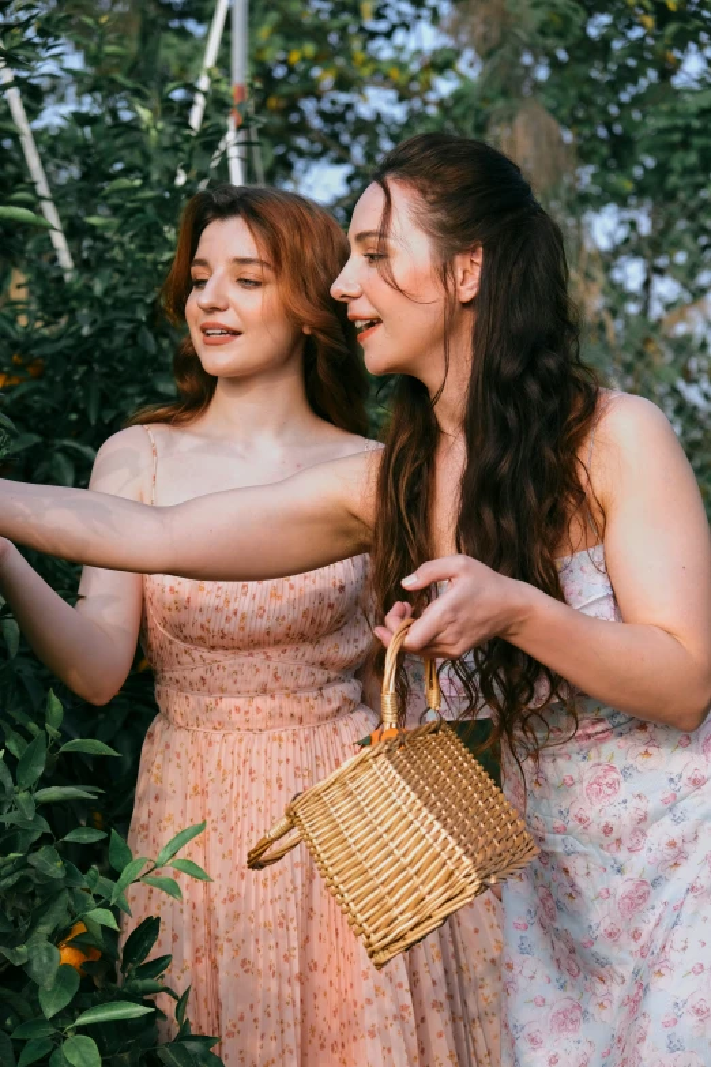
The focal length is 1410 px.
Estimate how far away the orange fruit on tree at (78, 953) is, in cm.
183.3
